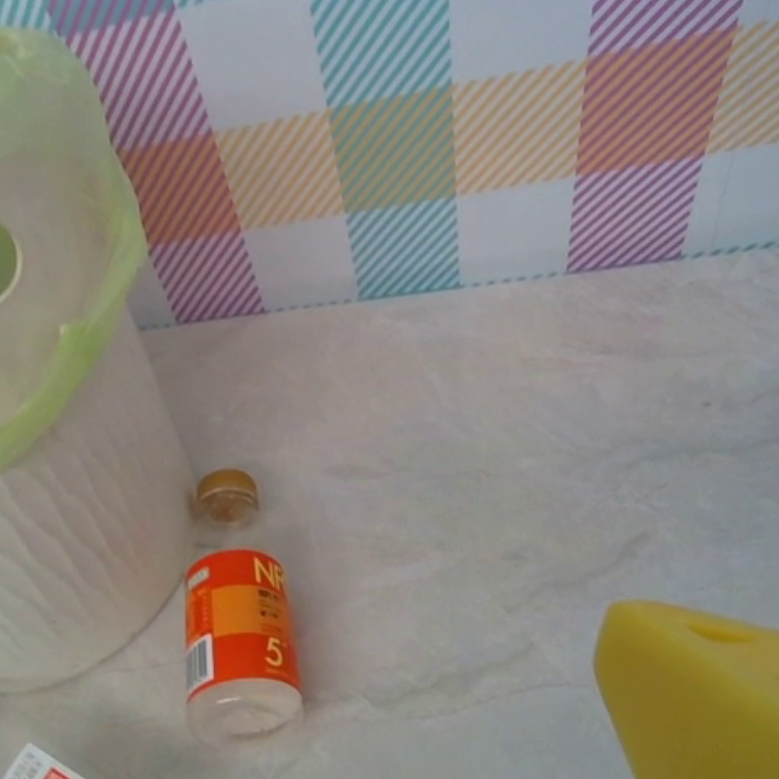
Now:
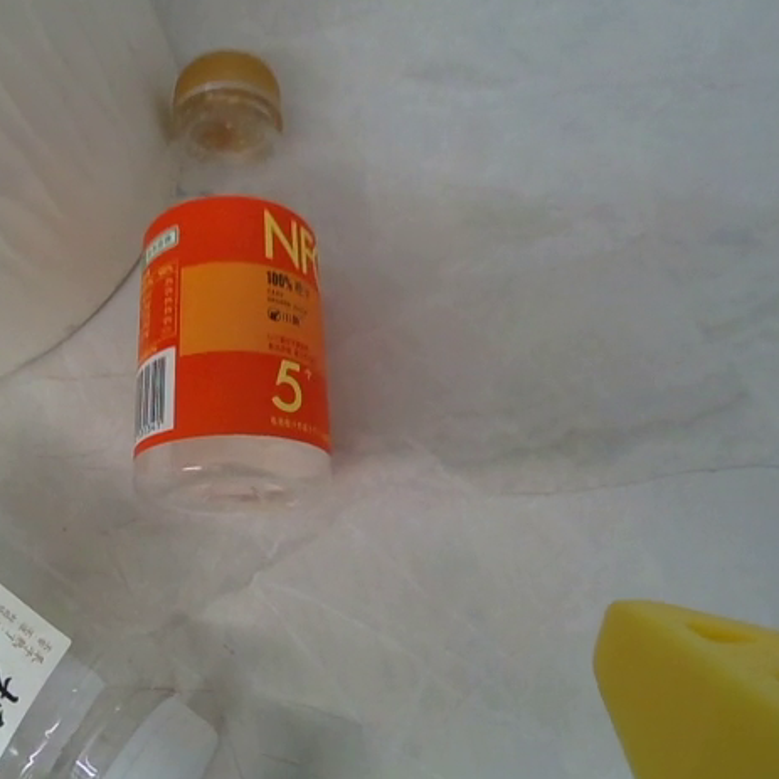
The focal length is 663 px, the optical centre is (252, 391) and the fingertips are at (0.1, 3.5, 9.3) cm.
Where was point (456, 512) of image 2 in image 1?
[383, 734]
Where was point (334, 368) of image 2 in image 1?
[300, 648]
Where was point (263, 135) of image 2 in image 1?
[248, 512]
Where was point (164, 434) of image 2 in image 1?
[207, 683]
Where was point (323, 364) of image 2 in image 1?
[293, 643]
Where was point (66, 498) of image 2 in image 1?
[131, 753]
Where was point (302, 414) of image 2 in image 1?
[282, 667]
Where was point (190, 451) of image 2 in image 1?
[223, 691]
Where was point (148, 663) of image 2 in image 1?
out of view
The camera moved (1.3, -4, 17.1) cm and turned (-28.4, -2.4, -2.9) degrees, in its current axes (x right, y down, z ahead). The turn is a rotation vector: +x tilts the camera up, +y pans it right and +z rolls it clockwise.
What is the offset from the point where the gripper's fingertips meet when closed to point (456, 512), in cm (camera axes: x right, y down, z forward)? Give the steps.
Same point in image 1: (383, 734)
Lens distortion: small
With the camera's turn undone = (383, 734) rotated by (28.4, 2.4, 2.9) degrees = (388, 386)
Disparity in y = 386 − 512 = -126 px
Pixels from centre = 386 − 391 = -5 px
Depth = (focal length × move down − pixels from centre × move ahead) ÷ disparity = (663 × (-4) − (-5) × 17.1) ÷ (-126) = (-2652 − (-85.5)) ÷ (-126) = -2566.5 ÷ (-126) = 20.4 cm
Right of the camera = (x − centre x) × depth ÷ focal length = (456 − 252) × 20.4 ÷ 663 = 6.3 cm
Down from the camera = (y − centre y) × depth ÷ focal length = (512 − 391) × 20.4 ÷ 663 = 3.7 cm
Offset = (right, down, depth) − fingertips = (6.3, 3.7, 20.4) − (0.1, 3.5, 9.3) = (6.2, 0.2, 11.1) cm
Between the fingers? no
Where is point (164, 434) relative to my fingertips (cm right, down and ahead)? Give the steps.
Same point in image 1: (207, 683)
Lens distortion: small
With the camera's turn undone = (207, 683) rotated by (28.4, 2.4, 2.9) degrees = (232, 335)
Disparity in y = 335 − 434 = -99 px
Pixels from centre = 335 − 391 = -56 px
Depth = (focal length × move down − pixels from centre × move ahead) ÷ disparity = (663 × (-4) − (-56) × 17.1) ÷ (-99) = (-2652 − (-957.6)) ÷ (-99) = -1694.4 ÷ (-99) = 17.1 cm
Right of the camera = (x − centre x) × depth ÷ focal length = (164 − 252) × 17.1 ÷ 663 = -2.3 cm
Down from the camera = (y − centre y) × depth ÷ focal length = (434 − 391) × 17.1 ÷ 663 = 1.1 cm
Offset = (right, down, depth) − fingertips = (-2.3, 1.1, 17.1) − (0.1, 3.5, 9.3) = (-2.4, -2.4, 7.8) cm
Between the fingers? no
